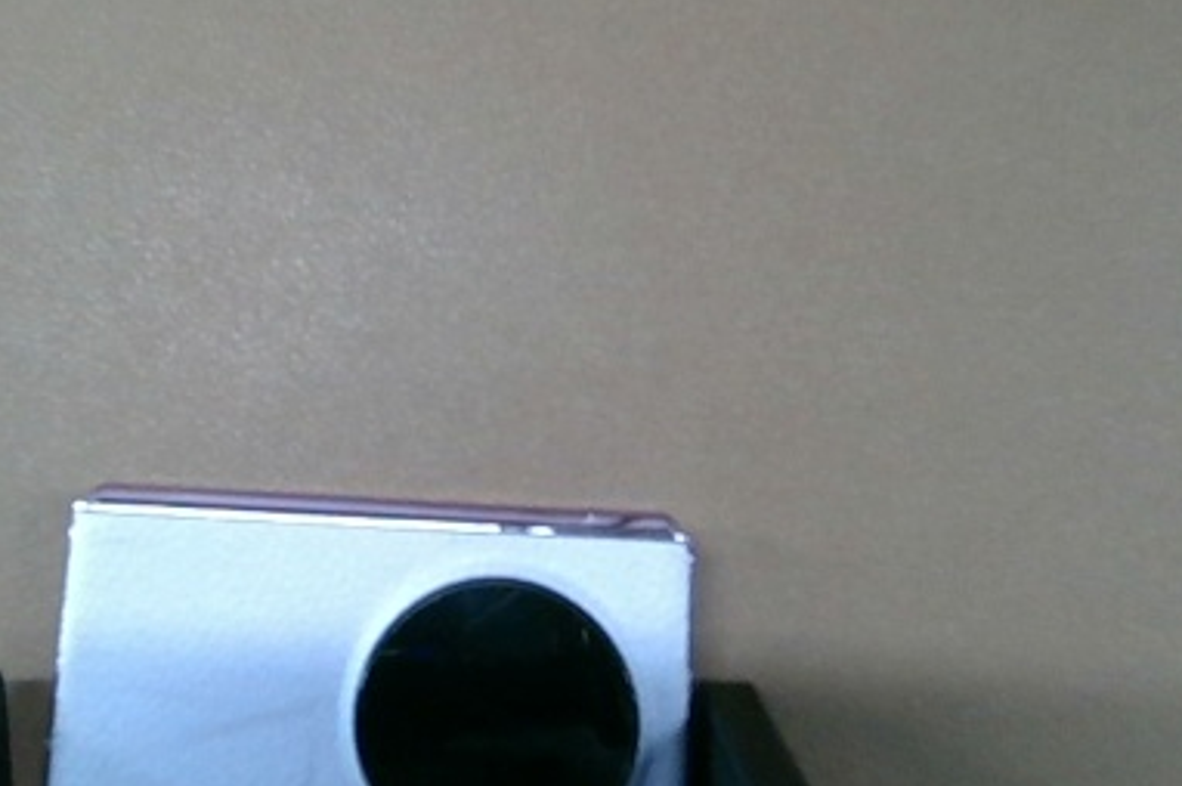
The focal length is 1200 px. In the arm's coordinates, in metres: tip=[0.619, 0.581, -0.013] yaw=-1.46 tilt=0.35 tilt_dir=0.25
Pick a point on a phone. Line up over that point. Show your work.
Phone: at (249, 710)
Spot straight below the gripper: (362, 712)
Gap right in the image ~ -0.011 m
Gap up in the image ~ 0.003 m
Image right, in the arm's axes = (cos(yaw), sin(yaw)) = (cos(-1.46), sin(-1.46)) = (0.111, -0.994)
Image up, in the arm's axes = (-sin(yaw), cos(yaw)) = (0.994, 0.111)
Move = gap right * image right + gap up * image up = -0.011 * (0.111, -0.994) + 0.003 * (0.994, 0.111) = (0.002, 0.011) m
Target = tip + move = (0.619, 0.581) + (0.002, 0.011) = (0.621, 0.592) m
Distance to move = sqrt(0.002**2 + 0.011**2) = 0.011 m
Already lined up (within 0.02 m)? 0.011 < 0.02, so yes
